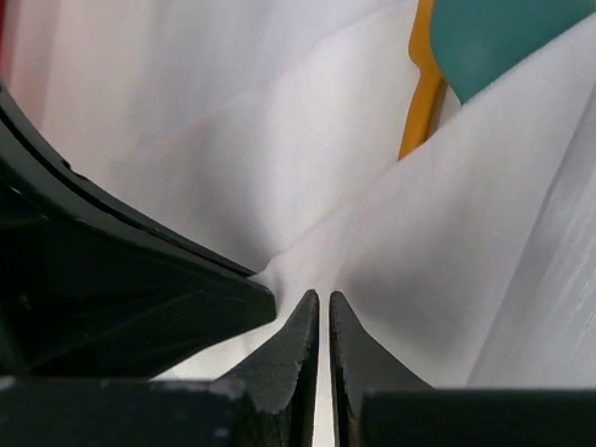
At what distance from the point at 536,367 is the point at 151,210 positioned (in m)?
0.167

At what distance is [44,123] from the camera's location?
0.258 metres

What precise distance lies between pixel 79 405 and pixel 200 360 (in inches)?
7.24

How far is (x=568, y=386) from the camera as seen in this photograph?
0.130 meters

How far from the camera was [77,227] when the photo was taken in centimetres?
12.4

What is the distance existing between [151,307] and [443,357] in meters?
0.093

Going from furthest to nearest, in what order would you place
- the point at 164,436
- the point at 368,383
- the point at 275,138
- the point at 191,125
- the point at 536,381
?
the point at 191,125 > the point at 275,138 > the point at 536,381 > the point at 368,383 > the point at 164,436

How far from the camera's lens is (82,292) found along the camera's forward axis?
0.449 feet

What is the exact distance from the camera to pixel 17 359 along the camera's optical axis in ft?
0.410

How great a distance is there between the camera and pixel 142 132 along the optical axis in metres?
0.219

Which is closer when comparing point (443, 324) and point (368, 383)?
point (368, 383)

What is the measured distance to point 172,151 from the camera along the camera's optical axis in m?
0.210

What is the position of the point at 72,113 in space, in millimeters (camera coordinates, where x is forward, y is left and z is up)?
(246, 110, 54)

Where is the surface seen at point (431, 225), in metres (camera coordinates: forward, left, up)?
(0.148, -0.042, -0.001)

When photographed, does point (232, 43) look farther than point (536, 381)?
Yes

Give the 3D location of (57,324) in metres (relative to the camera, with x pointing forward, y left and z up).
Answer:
(0.137, 0.067, -0.028)

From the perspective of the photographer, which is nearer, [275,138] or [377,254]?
[377,254]

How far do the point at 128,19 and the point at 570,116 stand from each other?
0.186m

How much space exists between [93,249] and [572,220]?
131mm

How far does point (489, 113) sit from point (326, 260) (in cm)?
7.3

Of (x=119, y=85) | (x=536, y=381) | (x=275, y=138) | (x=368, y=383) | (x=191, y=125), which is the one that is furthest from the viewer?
(x=119, y=85)

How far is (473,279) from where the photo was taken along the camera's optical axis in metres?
0.143

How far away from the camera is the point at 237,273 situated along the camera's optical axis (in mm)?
171
